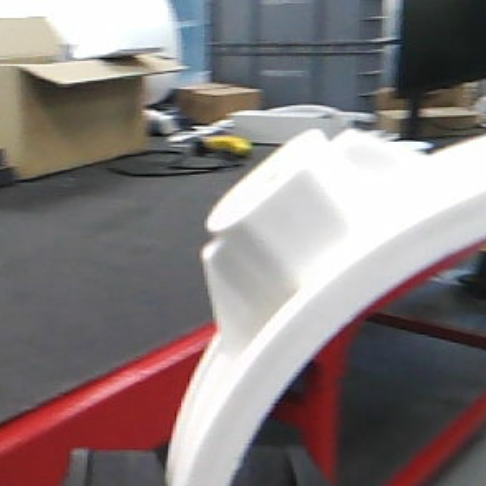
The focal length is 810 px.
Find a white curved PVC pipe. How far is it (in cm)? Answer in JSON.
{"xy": [345, 216], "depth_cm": 9.7}
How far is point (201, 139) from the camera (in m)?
2.062
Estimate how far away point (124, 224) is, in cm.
141.8
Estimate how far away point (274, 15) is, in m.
2.391
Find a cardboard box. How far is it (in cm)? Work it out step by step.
Position in the image: (206, 104)
Opposite edges: (177, 102), (261, 102)
Size in pixels = 261 − 177 = 84 px
Real size ≈ 24.3 cm
Depth = focal length × real size / size in pixels = 810 × 24.3 / 84 = 234.3 cm
